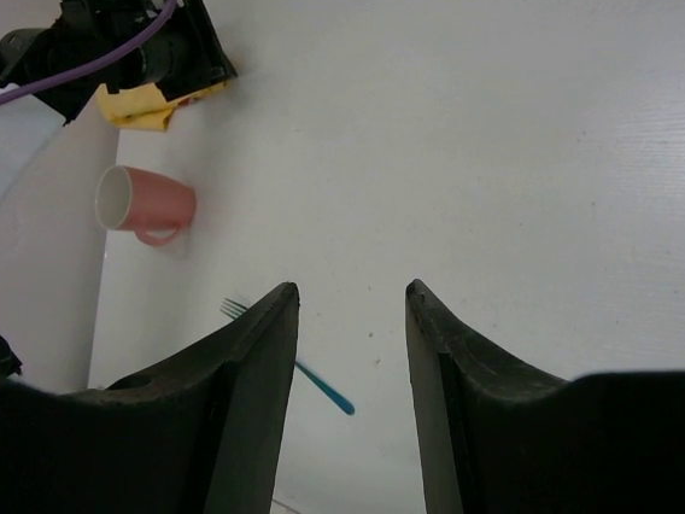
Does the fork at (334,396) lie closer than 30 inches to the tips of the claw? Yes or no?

Yes

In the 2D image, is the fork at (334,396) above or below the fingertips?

Below

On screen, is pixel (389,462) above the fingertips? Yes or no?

No

